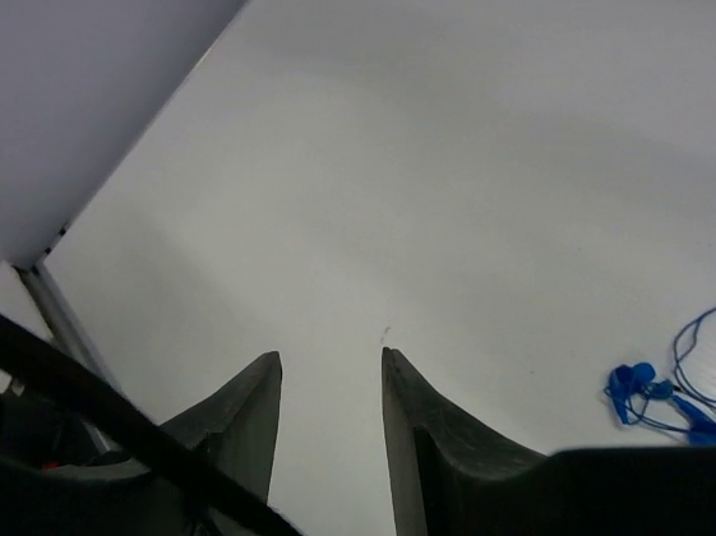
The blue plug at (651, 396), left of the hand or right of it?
Right.
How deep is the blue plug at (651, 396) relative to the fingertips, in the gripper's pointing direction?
43 millimetres.
